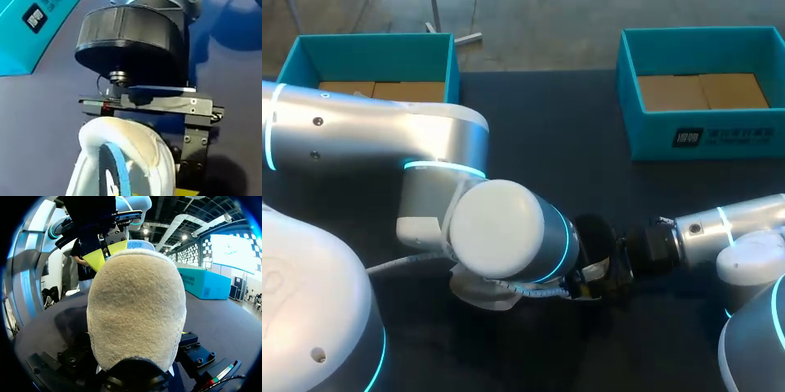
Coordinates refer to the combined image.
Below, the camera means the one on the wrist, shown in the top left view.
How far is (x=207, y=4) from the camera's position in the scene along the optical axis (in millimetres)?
318

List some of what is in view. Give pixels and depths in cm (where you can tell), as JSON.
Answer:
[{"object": "white shoe", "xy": [143, 149], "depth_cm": 11.0}, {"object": "thin blue-edged insole", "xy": [112, 171]}]

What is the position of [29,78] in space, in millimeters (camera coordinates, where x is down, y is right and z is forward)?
(-46, -214, 374)

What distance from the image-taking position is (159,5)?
0.153 metres

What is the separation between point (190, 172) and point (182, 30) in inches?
4.26

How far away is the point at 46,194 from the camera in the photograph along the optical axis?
8.99 inches

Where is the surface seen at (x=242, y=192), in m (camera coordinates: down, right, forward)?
(0.094, 0.117, 0.160)

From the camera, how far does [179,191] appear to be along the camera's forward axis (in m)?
0.132

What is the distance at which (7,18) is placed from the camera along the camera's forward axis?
11.93 inches

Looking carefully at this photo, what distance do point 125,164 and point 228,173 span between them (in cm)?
13.2

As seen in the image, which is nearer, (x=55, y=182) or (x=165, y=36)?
(x=165, y=36)

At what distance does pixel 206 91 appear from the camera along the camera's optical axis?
0.762ft

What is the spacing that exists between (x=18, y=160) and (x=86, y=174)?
0.214 m

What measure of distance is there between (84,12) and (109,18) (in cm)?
38.9

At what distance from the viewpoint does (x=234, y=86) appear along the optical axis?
22.3 centimetres

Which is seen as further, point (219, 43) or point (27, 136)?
point (27, 136)

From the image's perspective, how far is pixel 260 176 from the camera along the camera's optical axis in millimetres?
161
